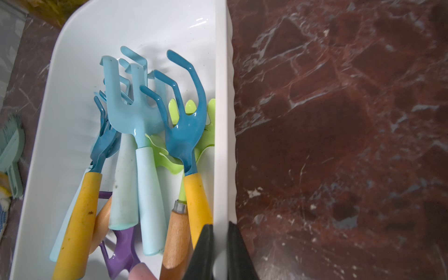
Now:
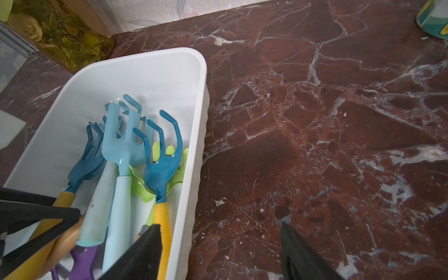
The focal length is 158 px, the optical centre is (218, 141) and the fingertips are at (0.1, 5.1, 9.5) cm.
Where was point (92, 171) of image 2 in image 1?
[110, 147]
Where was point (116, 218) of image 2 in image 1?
[145, 196]
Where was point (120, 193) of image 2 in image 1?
[143, 168]
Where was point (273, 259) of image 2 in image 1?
[328, 269]
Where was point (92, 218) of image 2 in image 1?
[119, 201]
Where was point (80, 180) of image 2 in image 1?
[102, 158]
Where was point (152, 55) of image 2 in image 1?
out of view
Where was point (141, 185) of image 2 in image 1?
[164, 156]
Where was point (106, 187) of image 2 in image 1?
[127, 163]
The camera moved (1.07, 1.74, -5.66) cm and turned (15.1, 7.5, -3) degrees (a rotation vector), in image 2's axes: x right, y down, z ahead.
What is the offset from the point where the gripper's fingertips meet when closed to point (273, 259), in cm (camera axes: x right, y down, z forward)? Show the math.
Match in image 1: (328, 269)
Lens distortion: small
Without the rotation = (328, 269) rotated by (-15.1, -7.5, 3) degrees = (318, 348)
Parallax in y = 348 - 259 = 89 px
Pixels from centre = 348 - 141 = 207 px
Depth = (focal length × move down - pixels from centre × move ahead) / parallax = (158 × 1.74 - 207 × (-5.66)) / 89 = (274.92 - (-1171.62)) / 89 = 1446.54 / 89 = 16.3 cm
Right of the camera ≈ 5.7 cm
Down from the camera ≈ 11.5 cm
From the fingertips = (right, down, depth) - fingertips = (5.7, 11.5, 16.3) - (0.1, 5.1, 9.5) = (5.6, 6.4, 6.8) cm
Between the fingers? no
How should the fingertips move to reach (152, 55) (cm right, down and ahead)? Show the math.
Match in image 1: out of view, so can't triangulate
Estimated depth ≈ 23.7 cm
Right of the camera ≈ -10.0 cm
Down from the camera ≈ -12.0 cm
From the fingertips = (right, down, depth) - fingertips = (-10.0, -12.0, 23.7) - (0.1, 5.1, 9.5) = (-10.1, -17.1, 14.2) cm
Between the fingers? no
